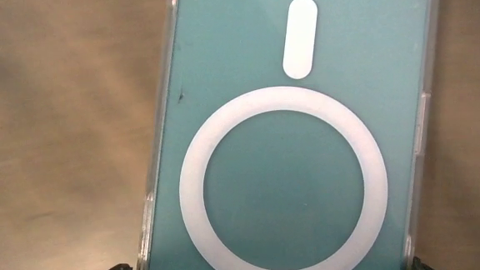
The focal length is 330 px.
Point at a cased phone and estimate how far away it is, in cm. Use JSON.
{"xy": [282, 197], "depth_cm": 8.6}
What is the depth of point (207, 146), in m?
0.087
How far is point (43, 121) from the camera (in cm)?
11.0
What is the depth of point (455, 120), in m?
0.098
